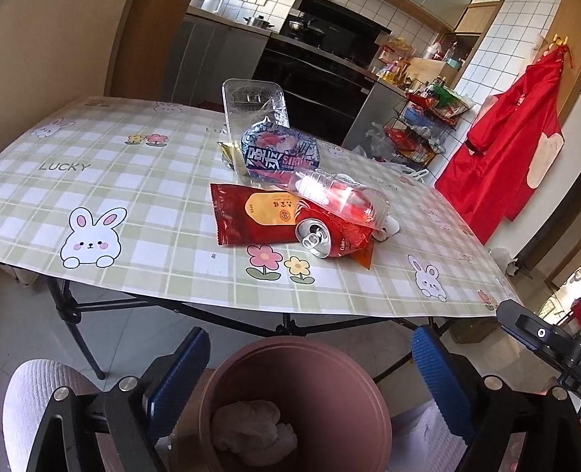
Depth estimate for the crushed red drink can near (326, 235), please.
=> 30.1 cm
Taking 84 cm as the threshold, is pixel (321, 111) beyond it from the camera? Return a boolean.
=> true
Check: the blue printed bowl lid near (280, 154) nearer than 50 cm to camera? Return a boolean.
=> true
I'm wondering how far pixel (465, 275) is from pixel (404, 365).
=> 54.7 cm
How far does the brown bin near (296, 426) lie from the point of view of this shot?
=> 43.0 cm
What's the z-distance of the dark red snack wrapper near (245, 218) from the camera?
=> 31.0 cm
